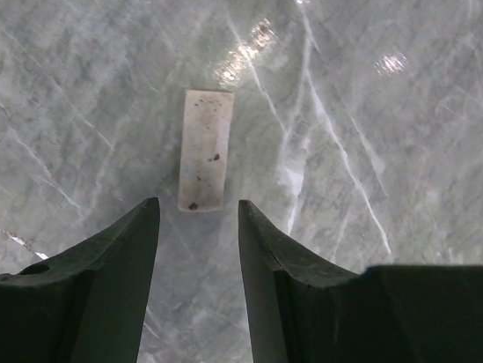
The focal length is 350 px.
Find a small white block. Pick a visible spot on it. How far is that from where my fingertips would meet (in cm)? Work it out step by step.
Where the fingertips would meet: pixel (196, 206), depth ≈ 14.9 cm
Small white block: pixel (208, 108), depth ≈ 14.6 cm
Forward = object depth - fingertip depth = 14.6 - 14.9 = -0.3 cm
Right of the fingertips ≈ 0.5 cm
Down from the fingertips ≈ -4.2 cm
Straight-line distance = sqrt(forward^2 + right^2 + down^2) = sqrt((-0.3)^2 + 0.5^2 + (-4.2)^2) = 4.2 cm
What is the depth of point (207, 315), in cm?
19.0
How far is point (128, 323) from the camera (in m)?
0.099
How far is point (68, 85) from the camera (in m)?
0.147
